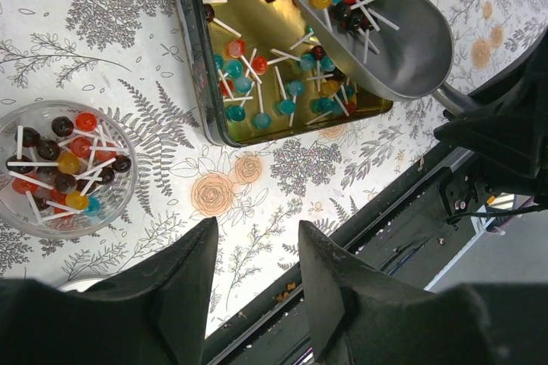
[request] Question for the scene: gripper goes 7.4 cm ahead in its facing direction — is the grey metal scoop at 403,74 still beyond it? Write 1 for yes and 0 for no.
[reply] 1
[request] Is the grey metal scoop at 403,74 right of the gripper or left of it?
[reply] Right.
